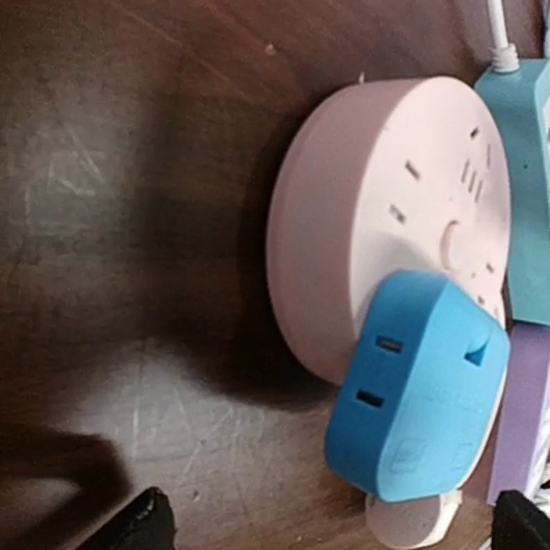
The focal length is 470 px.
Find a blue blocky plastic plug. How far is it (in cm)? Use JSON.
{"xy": [420, 395], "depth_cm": 10.1}
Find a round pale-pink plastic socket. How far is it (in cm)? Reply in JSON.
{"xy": [394, 227], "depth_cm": 11.1}
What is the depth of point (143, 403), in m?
0.099
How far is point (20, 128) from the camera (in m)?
0.070
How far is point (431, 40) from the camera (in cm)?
16.6
